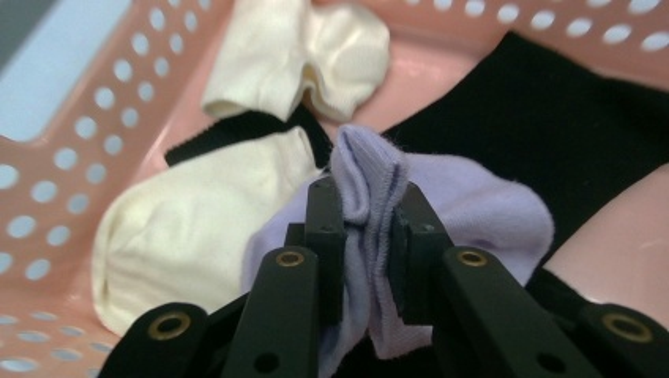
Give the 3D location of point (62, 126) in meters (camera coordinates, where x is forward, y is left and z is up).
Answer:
(0.131, 0.105, 0.024)

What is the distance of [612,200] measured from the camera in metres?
0.135

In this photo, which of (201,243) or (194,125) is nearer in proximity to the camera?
(201,243)

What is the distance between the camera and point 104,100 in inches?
5.64

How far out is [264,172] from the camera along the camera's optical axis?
15.0 centimetres

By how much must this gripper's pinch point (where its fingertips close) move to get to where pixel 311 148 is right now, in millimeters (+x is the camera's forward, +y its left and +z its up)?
(39, 19, 24)

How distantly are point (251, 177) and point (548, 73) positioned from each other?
14.1 cm

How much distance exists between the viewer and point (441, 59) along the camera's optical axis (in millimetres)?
171

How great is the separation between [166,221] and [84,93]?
2.36 inches

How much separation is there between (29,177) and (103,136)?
0.102ft

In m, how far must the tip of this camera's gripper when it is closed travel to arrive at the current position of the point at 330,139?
0.057

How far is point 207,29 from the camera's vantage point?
0.183 meters

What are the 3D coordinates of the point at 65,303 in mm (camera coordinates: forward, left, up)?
(145, 114, -49)

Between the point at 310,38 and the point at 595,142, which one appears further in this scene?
the point at 310,38

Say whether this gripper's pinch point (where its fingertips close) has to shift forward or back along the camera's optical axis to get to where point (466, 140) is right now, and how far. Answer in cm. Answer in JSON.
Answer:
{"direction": "forward", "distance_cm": 3.9}

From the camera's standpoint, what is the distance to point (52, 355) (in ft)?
0.377

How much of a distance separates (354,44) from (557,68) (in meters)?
0.094

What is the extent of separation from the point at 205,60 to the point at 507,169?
6.29 inches

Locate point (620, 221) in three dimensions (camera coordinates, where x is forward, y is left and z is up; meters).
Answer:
(0.132, -0.111, -0.013)

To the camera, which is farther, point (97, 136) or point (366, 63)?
point (366, 63)

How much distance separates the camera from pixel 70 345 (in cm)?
12.3

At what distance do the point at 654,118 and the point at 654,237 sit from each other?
48 mm

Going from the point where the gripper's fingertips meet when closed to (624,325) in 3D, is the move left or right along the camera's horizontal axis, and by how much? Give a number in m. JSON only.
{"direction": "right", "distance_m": 0.039}

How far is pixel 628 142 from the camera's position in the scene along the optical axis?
0.136 meters

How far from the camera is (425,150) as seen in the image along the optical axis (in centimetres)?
15.2
